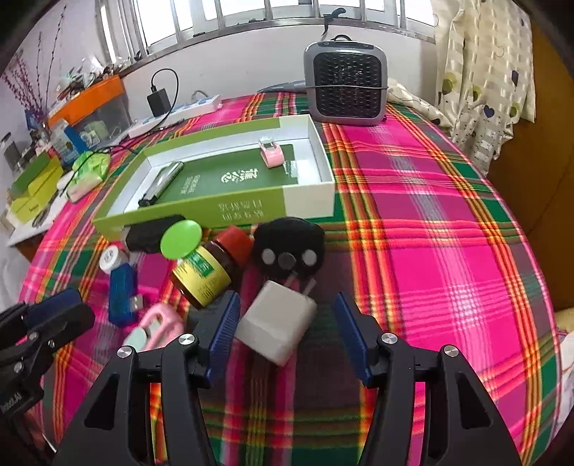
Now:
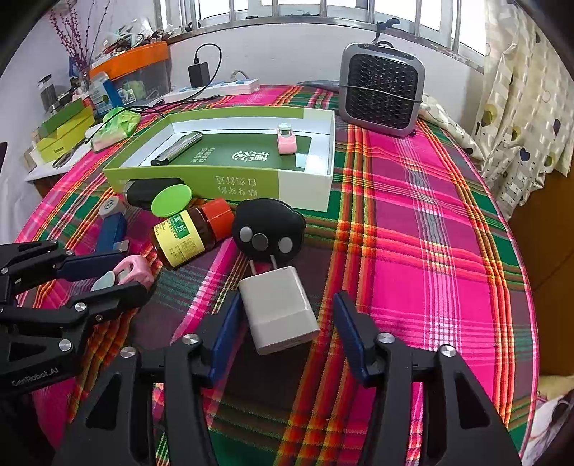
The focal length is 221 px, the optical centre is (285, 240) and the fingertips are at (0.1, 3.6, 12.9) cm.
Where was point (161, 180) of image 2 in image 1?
[160, 220]
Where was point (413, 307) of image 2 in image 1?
[433, 283]
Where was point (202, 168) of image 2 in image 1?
[203, 199]
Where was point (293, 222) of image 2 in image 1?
[313, 234]
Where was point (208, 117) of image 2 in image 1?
[183, 144]
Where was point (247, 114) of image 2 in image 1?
[223, 134]
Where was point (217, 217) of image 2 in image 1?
[236, 246]
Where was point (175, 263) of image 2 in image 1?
[205, 302]
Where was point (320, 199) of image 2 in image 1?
[326, 206]
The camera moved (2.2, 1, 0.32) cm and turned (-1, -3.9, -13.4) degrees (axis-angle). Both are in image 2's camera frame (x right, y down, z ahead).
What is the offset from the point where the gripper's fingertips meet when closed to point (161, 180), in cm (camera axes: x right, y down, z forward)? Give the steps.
Match in image 1: (160, 220)
Lens distortion: too large to triangulate
Estimated depth ≈ 16.3 cm
Right of the camera ≈ -10.6 cm
Down from the camera ≈ -5.2 cm
Offset = (right, down, depth) − fingertips = (-10.6, -5.2, 16.3) − (0.1, 3.6, 12.9) = (-10.7, -8.8, 3.4) cm
Between the fingers? no
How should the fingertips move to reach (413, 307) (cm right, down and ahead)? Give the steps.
Match in image 1: (433, 283)
Lens distortion: too large to triangulate
Estimated depth ≈ 11.9 cm
Right of the camera ≈ 8.2 cm
Down from the camera ≈ 4.3 cm
Offset = (right, down, depth) − fingertips = (8.2, 4.3, 11.9) − (0.1, 3.6, 12.9) = (8.1, 0.7, -1.0) cm
Between the fingers? no
